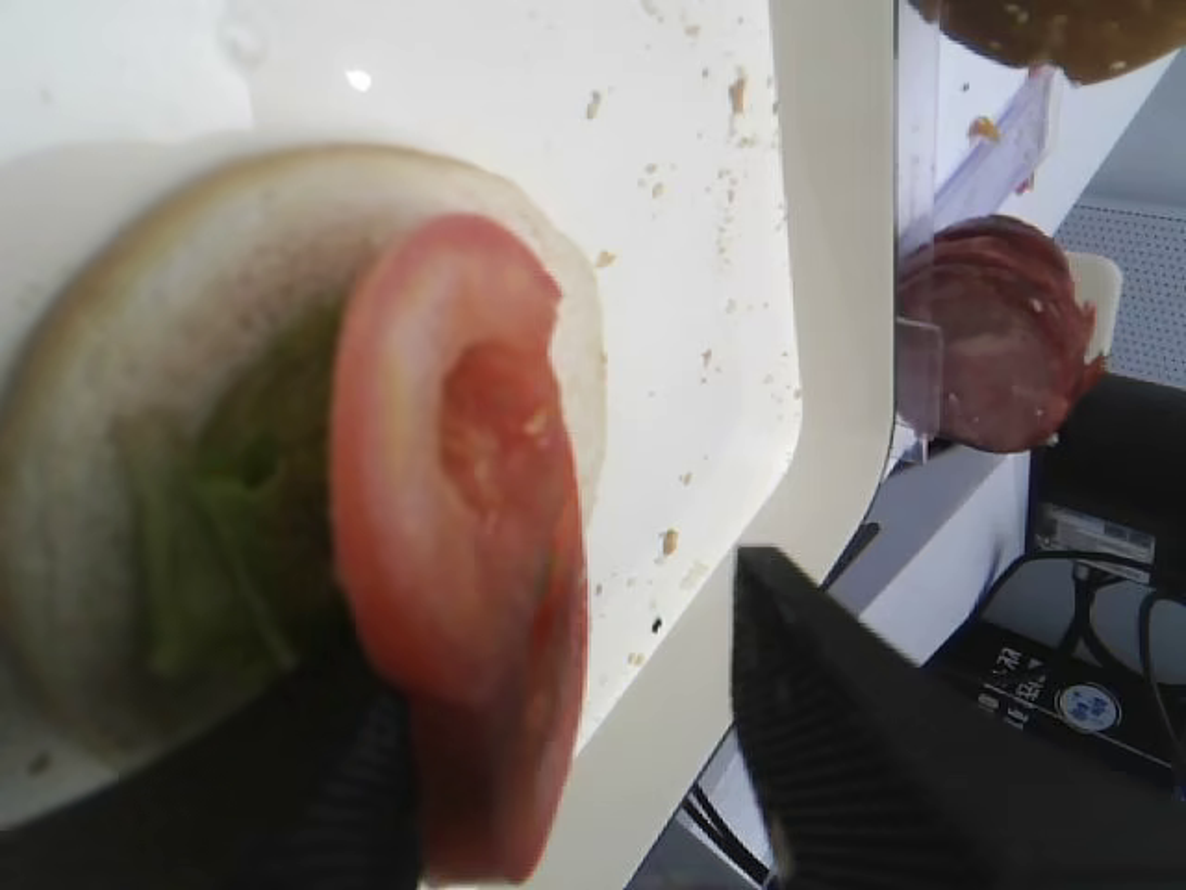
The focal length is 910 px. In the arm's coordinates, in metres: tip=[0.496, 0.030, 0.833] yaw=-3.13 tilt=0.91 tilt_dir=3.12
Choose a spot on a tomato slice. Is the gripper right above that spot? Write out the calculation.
Tomato slice: pixel (454, 499)
Going straight down, the gripper lands at: (386, 513)
Offset right in the picture ≈ -0.026 m, ignoring height (the point only appears right of the landing spot because of the viewpoint)
Offset up in the picture ≈ 0.028 m
Picture right, in the arm's axes = (cos(yaw), sin(yaw)) = (cos(-3.13), sin(-3.13)) = (-1.000, -0.012)
Picture up, in the arm's axes = (-sin(yaw), cos(yaw)) = (0.012, -1.000)
Move = offset right * picture right + offset up * picture up = -0.026 * (-1.000, -0.012) + 0.028 * (0.012, -1.000) = (0.026, -0.028) m
Goal = tip + move = (0.496, 0.030) + (0.026, -0.028) = (0.522, 0.002) m
Distance to move = sqrt(0.026^2 + (-0.028)^2) = 0.038 m
Lined up (within 0.02 m)? 0.038 >= 0.02, so no
